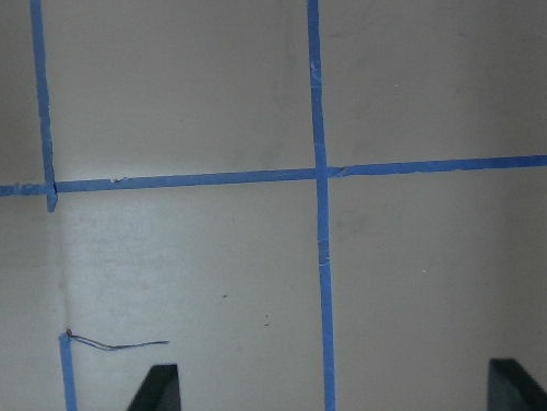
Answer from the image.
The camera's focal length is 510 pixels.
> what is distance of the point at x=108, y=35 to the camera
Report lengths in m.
Around 0.447 m.
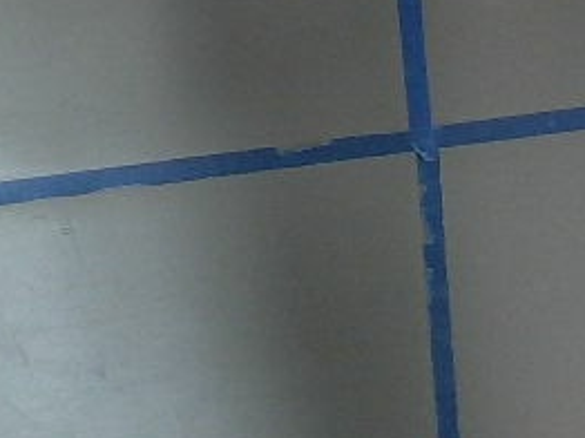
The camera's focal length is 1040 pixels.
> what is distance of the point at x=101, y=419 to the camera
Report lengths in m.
Around 0.457 m.
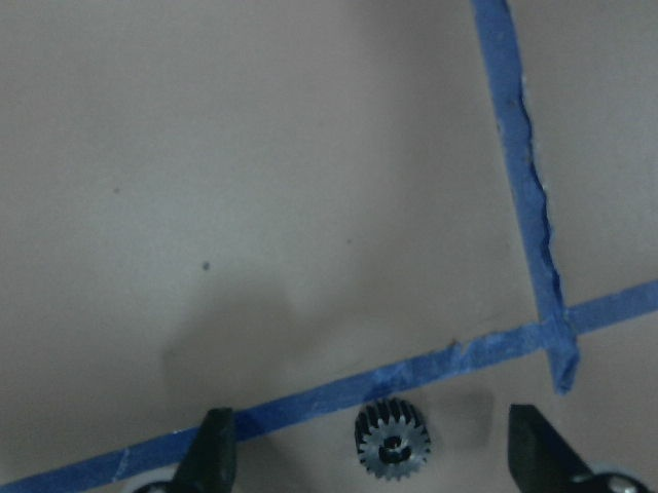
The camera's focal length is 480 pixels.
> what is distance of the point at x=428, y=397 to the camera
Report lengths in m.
Around 0.148 m.
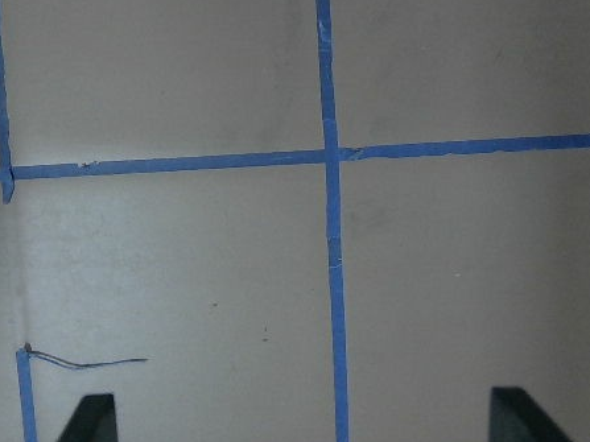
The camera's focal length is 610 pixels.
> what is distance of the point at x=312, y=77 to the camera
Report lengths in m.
Around 0.446 m.
